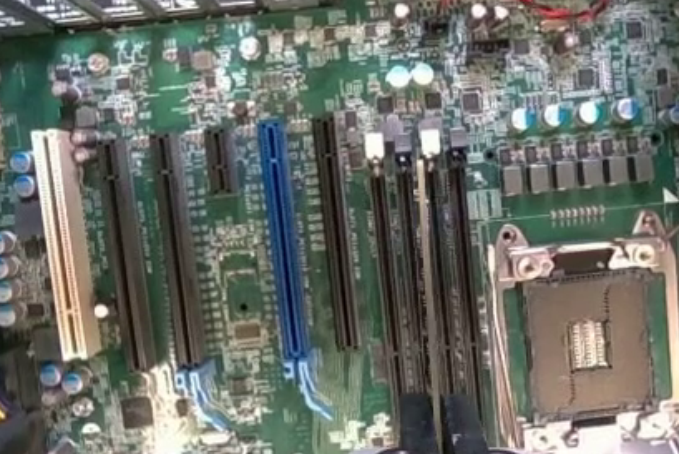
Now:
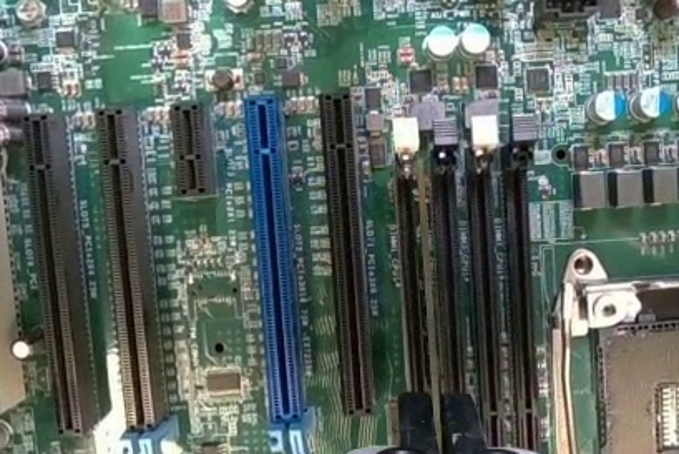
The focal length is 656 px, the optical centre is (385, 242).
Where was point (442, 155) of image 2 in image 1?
[402, 159]
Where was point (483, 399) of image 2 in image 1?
[440, 338]
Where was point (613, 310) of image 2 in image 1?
[532, 268]
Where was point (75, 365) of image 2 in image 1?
[139, 322]
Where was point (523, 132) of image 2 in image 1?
[458, 140]
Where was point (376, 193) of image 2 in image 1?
[355, 189]
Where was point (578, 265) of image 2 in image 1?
[506, 236]
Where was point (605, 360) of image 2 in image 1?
[528, 305]
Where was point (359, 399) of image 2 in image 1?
[349, 340]
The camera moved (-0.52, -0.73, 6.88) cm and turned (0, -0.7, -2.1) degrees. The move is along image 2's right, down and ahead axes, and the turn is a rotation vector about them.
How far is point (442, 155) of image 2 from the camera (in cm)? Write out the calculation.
In image 1: (402, 159)
Lens distortion: small
Without the rotation = (402, 159) rotated by (0, 0.7, 2.1) degrees = (413, 160)
Shift in x = 413 - 442 = -29 px
Pixels from centre = 413 - 385 = 28 px
Depth = (focal length · move right - pixels from centre · move ahead) / shift = (656 · (-0.52) - 28 · 6.88) / (-29) = (-341.12 - 192.64) / (-29) = -533.76 / (-29) = 18.4 cm
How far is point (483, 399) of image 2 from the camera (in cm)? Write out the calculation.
In image 1: (440, 338)
Lens distortion: small
Without the rotation = (440, 338) rotated by (0, 0.7, 2.1) degrees = (445, 340)
Shift in y = 340 - 399 = -59 px
Pixels from centre = 340 - 242 = 98 px
Depth = (focal length · move down - pixels from centre · move ahead) / shift = (656 · (-0.73) - 98 · 6.88) / (-59) = (-478.88 - 674.24) / (-59) = -1153.12 / (-59) = 19.5 cm
